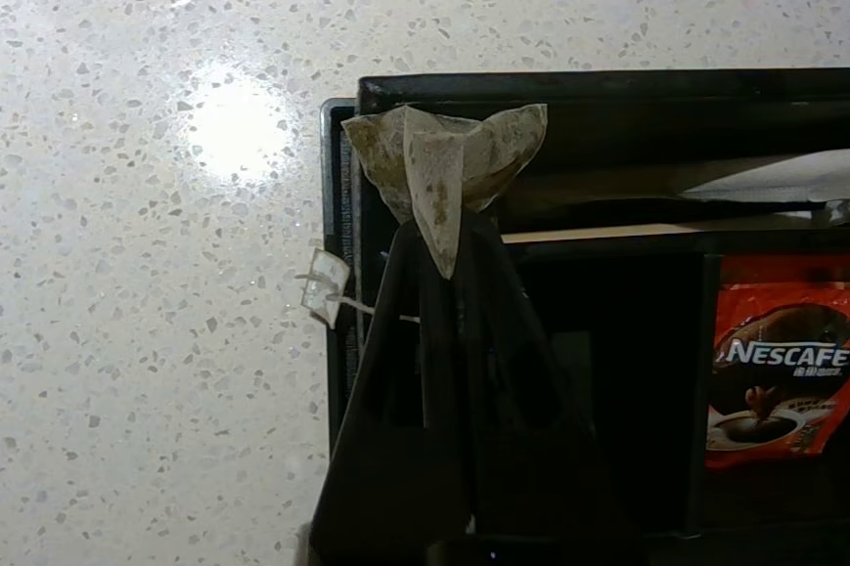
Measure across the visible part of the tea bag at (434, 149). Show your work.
True size: about 2.8 cm
Endpoints: (382, 113), (499, 194)
Apparent size = sqrt((499 - 382)^2 + (194 - 113)^2) = 142 px
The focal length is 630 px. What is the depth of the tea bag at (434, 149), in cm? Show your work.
Distance from the camera = focal length * true size / apparent size = 630 * 2.8 / 142 = 12.4 cm
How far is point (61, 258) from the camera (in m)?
0.214
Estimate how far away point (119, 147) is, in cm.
21.7
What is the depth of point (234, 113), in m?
0.220
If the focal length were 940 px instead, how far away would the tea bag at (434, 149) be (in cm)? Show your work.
Distance from the camera = focal length * true size / apparent size = 940 * 2.8 / 142 = 18.5 cm
